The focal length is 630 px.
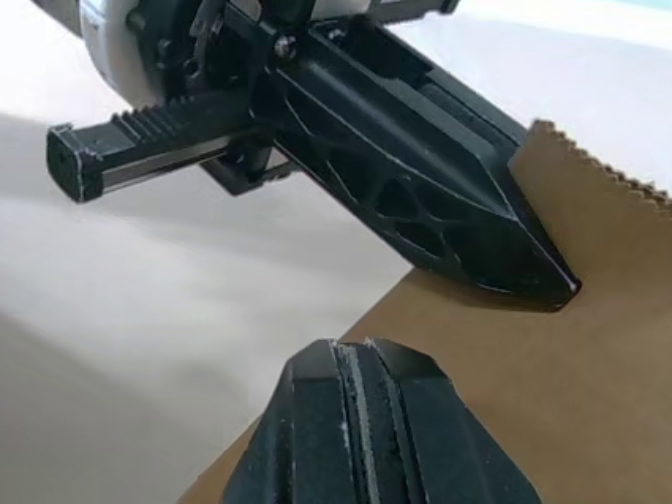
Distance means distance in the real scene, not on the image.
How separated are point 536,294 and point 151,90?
3.95 inches

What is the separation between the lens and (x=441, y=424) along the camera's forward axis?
0.225 feet

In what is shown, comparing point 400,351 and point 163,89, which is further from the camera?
point 163,89

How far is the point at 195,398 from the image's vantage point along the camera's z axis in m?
0.20

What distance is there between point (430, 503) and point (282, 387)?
0.03 meters

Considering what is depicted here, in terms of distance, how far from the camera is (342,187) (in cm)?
13.7

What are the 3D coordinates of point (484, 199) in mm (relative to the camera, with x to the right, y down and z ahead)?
(27, -9, 119)

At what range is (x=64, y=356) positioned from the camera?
8.19 inches

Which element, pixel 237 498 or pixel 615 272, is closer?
pixel 237 498

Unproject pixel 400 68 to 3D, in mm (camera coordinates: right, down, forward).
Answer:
(15, -42, 148)

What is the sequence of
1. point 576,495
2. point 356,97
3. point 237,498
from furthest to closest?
1. point 356,97
2. point 576,495
3. point 237,498

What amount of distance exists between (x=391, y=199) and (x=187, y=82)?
0.183 ft

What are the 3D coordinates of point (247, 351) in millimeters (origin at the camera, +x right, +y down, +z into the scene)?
(-32, 36, 224)

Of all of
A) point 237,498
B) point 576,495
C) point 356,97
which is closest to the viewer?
point 237,498

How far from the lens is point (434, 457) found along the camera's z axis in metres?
0.06

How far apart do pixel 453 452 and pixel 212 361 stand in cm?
16.4

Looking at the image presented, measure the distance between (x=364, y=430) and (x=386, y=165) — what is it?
0.07m

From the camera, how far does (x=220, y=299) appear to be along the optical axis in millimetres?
239

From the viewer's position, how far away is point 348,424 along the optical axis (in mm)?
68

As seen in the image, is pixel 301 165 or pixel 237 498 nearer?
pixel 237 498

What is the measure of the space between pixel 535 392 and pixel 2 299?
0.20 metres

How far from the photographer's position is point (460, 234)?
0.12 metres

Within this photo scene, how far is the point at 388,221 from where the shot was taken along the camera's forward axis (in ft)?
0.43
